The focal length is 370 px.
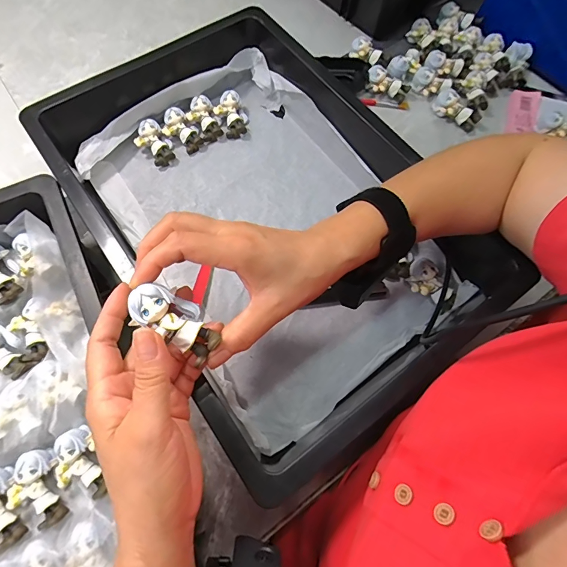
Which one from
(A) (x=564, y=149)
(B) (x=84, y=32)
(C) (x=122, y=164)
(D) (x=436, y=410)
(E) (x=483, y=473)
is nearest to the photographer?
(E) (x=483, y=473)

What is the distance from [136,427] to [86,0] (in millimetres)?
642

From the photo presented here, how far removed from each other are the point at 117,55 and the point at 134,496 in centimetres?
56.4

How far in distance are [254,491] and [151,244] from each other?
184 mm

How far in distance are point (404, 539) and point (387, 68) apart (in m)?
0.507

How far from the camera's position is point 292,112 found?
47.6 cm

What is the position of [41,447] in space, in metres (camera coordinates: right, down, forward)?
(-0.211, 0.142, 0.321)

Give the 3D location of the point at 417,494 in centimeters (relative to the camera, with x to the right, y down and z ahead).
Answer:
(8.1, 12.8, 23.6)

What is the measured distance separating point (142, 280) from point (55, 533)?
24.1 cm

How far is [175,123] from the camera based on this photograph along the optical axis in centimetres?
45.4

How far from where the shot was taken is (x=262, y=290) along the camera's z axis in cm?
24.6

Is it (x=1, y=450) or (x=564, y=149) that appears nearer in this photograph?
(x=564, y=149)

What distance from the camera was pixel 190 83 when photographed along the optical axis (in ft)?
1.466

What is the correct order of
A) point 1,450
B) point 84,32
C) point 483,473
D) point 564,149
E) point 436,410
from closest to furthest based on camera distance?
point 483,473
point 436,410
point 564,149
point 1,450
point 84,32

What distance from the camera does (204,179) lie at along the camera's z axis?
17.73 inches

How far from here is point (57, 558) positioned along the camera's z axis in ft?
0.939

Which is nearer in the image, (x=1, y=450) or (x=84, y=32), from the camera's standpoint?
(x=1, y=450)

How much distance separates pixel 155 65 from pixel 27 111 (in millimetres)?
175

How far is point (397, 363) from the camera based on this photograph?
1.208 ft

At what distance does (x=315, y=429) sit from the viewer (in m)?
0.335

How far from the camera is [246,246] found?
23.8 cm

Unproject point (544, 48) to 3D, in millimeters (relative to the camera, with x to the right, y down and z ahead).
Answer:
(306, -278, 442)
